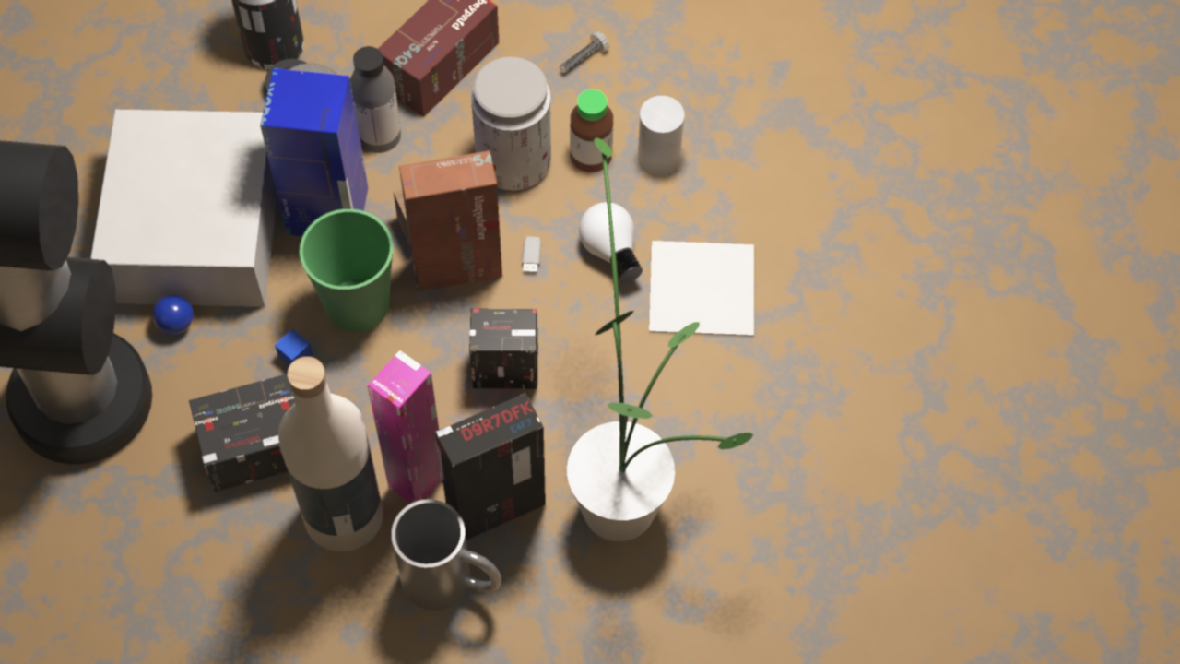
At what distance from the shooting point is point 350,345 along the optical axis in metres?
1.93

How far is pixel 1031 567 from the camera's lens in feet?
5.99

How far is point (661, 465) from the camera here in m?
1.77

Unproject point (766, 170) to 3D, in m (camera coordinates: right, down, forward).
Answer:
(0.187, -0.171, 2.033)

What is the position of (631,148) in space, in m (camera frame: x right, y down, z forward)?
(0.045, -0.195, 2.044)

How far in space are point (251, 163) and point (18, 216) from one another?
0.42 m

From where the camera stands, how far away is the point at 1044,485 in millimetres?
1866

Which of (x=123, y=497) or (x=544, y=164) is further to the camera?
(x=544, y=164)

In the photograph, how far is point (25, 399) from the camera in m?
1.86

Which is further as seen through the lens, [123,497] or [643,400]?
[123,497]

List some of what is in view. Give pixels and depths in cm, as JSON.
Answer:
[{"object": "bulb", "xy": [600, 241], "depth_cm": 193.9}, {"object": "bottle", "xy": [374, 101], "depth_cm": 195.6}]

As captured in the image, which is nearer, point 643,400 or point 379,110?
point 643,400

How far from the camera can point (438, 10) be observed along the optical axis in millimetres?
2043

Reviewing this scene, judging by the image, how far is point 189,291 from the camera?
6.312 feet

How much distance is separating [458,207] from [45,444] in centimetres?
45.6

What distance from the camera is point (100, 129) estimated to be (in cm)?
204.9

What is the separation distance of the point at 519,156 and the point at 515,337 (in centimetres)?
21.5

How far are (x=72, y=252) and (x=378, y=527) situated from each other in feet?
1.48
